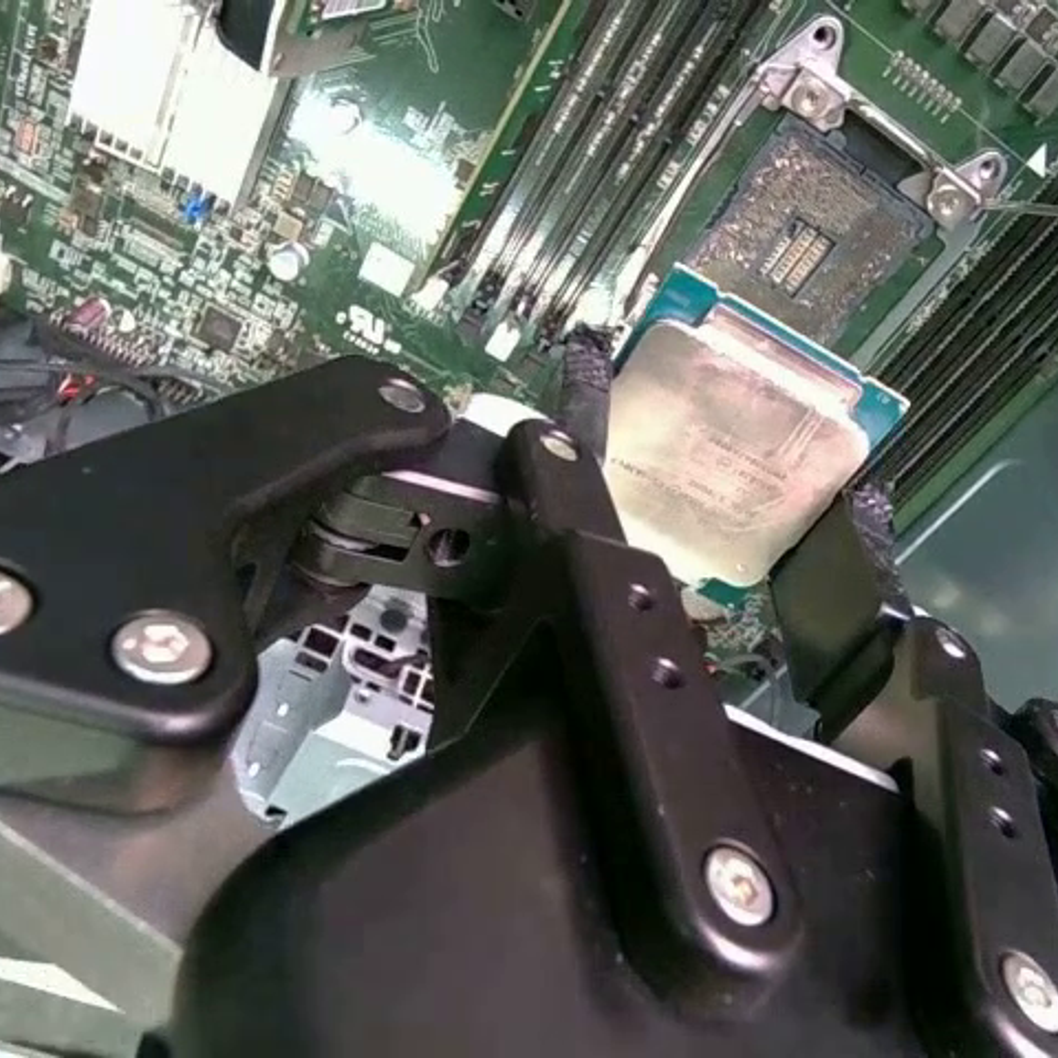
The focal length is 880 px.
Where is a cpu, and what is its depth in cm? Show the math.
Location: (748, 441)
Opposite edges: (614, 378), (824, 507)
Size in the image = √((824 − 614)² + (507 − 378)²) = 246 px
True size ≈ 4.2 cm
Distance = focal length × true size ÷ size in the image = 880 × 4.2 ÷ 246 = 15.0 cm
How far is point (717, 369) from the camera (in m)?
0.134
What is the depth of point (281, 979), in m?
0.050
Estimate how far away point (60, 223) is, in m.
0.246
